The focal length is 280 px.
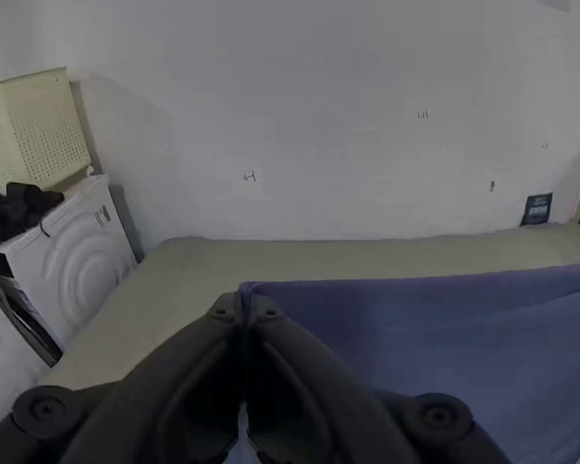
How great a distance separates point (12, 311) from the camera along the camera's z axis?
1.952ft

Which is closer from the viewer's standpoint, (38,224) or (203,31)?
(38,224)

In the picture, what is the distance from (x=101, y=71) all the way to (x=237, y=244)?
0.93m

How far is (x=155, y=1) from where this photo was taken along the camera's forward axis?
68.0 centimetres

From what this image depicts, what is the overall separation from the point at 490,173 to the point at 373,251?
22.42 inches

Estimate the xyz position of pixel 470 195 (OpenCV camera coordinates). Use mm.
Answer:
(731, -110, 998)

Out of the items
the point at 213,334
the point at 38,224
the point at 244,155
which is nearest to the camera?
the point at 213,334

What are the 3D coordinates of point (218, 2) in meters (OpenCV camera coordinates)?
(-0.211, -0.744, 0.688)

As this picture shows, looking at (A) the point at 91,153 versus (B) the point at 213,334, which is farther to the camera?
(A) the point at 91,153

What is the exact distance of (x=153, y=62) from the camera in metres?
0.82

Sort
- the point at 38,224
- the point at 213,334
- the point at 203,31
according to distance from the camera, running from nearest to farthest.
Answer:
the point at 213,334
the point at 38,224
the point at 203,31

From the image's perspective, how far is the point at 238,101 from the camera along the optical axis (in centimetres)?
88.7

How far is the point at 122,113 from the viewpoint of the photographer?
94.1 cm

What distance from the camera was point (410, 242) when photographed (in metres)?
1.06

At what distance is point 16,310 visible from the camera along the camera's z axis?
2.042 feet

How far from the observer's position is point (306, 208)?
1093 mm

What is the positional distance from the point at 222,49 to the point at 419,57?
0.67 meters

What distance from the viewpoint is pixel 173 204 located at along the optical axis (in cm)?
115.8

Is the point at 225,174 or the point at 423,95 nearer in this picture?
the point at 423,95

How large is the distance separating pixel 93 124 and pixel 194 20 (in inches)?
26.19

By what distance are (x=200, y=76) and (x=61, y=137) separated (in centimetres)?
61.1

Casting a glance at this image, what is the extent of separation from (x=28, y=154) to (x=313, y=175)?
1047 millimetres

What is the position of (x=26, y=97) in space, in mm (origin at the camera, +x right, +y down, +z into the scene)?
(-907, -427, 599)
